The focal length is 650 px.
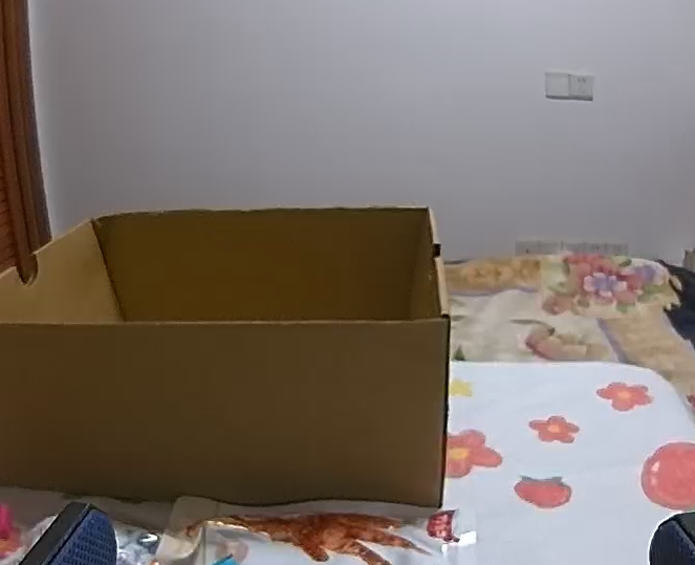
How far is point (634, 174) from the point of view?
6.923 ft

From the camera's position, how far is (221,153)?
7.287ft

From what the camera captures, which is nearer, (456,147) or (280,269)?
(280,269)

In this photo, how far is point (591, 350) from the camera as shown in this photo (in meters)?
1.105

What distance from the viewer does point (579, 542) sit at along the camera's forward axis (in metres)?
0.315

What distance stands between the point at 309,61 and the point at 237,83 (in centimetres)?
26.0

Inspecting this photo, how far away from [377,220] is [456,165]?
5.623ft

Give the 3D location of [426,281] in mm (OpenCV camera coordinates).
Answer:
(55, -1, 452)

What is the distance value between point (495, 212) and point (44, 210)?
1662mm

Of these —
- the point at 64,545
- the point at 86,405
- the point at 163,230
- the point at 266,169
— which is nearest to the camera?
the point at 64,545

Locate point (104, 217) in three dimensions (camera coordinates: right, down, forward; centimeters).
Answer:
(-21.6, -5.9, 54.4)

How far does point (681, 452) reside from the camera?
37.9cm

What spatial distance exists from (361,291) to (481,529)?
0.255m

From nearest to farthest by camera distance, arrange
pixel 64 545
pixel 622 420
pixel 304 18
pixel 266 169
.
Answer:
pixel 64 545 < pixel 622 420 < pixel 304 18 < pixel 266 169

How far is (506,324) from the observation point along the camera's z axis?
1.225 m

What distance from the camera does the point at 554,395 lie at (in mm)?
464

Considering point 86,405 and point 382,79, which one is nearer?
point 86,405

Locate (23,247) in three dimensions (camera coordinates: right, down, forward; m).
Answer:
(-0.731, -0.086, 1.326)

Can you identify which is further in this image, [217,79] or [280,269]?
[217,79]

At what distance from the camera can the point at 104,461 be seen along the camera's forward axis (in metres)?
0.354

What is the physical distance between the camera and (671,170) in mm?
2086

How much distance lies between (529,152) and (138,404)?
200.6 centimetres

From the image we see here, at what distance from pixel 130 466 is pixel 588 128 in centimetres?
206.8
